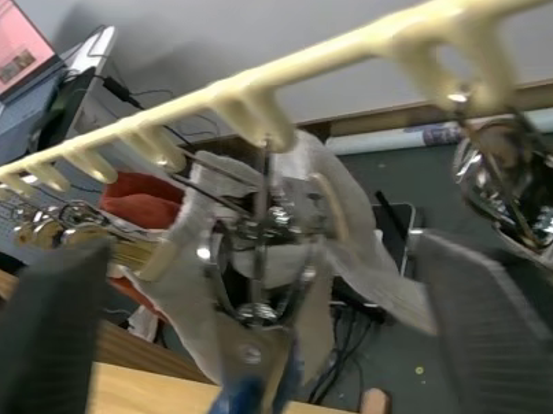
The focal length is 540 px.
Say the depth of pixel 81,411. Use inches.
~3.4 inches
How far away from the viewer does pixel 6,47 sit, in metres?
~1.235 metres
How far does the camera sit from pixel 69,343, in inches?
~3.2 inches
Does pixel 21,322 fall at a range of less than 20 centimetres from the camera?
Yes
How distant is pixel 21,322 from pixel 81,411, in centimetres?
~2.3 centimetres
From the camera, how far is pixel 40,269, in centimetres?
~8.7 centimetres
